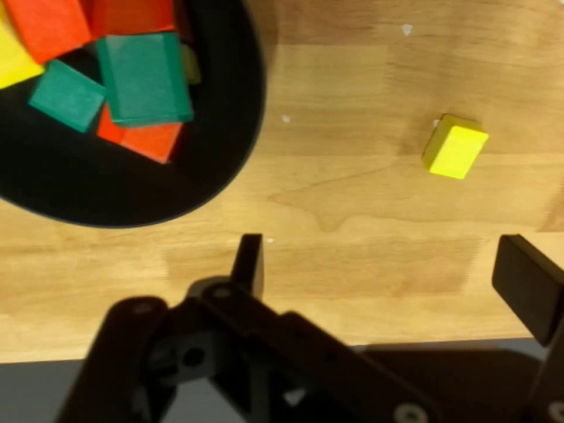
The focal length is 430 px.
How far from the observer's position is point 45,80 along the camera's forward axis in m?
0.24

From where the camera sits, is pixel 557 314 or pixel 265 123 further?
pixel 265 123

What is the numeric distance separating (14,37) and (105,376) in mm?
195

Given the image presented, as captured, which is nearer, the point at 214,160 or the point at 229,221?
the point at 214,160

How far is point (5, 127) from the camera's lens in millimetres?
253

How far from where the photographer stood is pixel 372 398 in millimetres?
70

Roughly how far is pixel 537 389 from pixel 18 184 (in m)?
0.26

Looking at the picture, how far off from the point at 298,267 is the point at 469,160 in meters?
0.16

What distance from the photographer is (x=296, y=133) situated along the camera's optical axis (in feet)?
0.97

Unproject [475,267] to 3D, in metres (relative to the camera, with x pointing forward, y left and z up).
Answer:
(0.384, -0.177, -0.051)

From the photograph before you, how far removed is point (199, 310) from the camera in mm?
113

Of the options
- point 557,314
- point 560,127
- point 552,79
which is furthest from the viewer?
point 560,127

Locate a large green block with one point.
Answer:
[148, 80]

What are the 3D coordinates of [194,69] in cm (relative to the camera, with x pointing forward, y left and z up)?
(26.0, 5.2, 8.4)

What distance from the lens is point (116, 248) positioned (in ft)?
1.16

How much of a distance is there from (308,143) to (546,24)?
0.17 metres

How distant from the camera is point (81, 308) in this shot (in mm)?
391

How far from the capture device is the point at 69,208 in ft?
0.84
